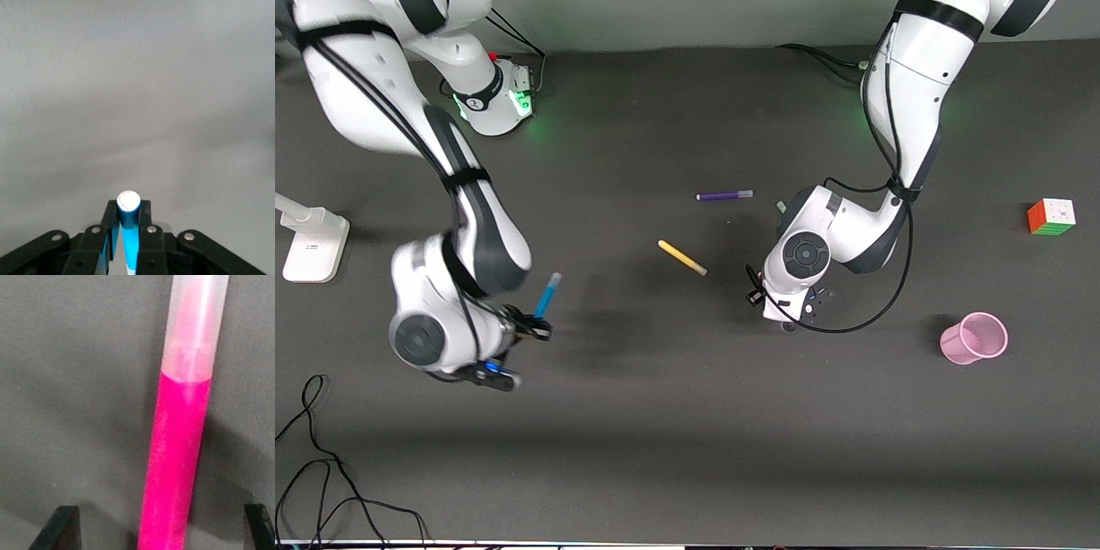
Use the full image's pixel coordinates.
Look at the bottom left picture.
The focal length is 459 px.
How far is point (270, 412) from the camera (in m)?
0.145
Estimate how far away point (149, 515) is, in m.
0.151
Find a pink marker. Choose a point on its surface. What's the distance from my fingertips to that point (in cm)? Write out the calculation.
Where the fingertips would meet: pixel (162, 547), depth ≈ 16.4 cm
Pink marker: pixel (176, 488), depth ≈ 14.6 cm
Ahead = object depth − fingertip depth = 14.6 − 16.4 = -1.8 cm
Right of the fingertips ≈ 0.6 cm
Down from the fingertips ≈ -2.6 cm
Total distance = √(ahead² + right² + down²) = √((-1.8)² + 0.6² + (-2.6)²) = 3.2 cm
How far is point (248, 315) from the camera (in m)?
0.136
